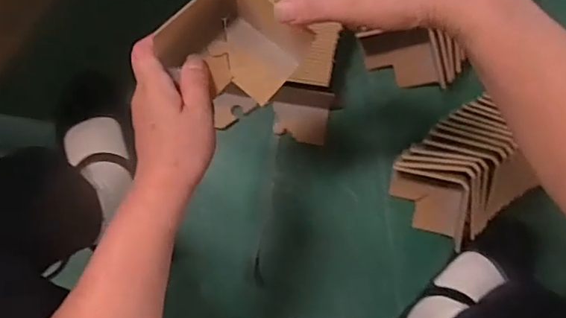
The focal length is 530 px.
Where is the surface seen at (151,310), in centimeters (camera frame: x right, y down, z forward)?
(-9.1, 10.3, 35.9)

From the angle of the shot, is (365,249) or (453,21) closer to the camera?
(453,21)

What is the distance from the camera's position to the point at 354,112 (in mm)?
686

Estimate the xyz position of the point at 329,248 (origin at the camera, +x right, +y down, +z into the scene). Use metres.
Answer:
(0.054, 0.112, 0.686)

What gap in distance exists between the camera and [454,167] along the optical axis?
0.617 metres

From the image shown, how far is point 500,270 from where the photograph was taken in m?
0.639

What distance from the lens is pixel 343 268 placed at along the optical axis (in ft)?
2.250

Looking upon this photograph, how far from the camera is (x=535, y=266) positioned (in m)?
0.687

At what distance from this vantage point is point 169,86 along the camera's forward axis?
37.6cm

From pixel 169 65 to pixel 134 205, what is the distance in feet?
0.368

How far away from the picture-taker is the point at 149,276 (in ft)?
1.158

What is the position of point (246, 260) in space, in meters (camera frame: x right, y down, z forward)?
(-0.049, 0.126, 0.667)

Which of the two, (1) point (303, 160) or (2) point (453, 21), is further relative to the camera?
(1) point (303, 160)

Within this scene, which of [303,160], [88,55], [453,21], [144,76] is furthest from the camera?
[303,160]

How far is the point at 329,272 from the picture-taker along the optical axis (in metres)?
0.684

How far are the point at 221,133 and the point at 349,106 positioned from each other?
16.6 centimetres

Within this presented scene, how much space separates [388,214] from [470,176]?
0.383ft

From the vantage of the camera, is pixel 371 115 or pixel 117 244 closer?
pixel 117 244

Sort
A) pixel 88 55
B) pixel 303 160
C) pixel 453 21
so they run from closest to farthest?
pixel 453 21, pixel 88 55, pixel 303 160

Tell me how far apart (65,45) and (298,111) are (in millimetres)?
303

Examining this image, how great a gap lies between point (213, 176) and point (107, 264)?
1.104 ft

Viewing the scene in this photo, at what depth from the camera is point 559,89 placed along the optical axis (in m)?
0.314

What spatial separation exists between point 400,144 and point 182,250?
0.301m
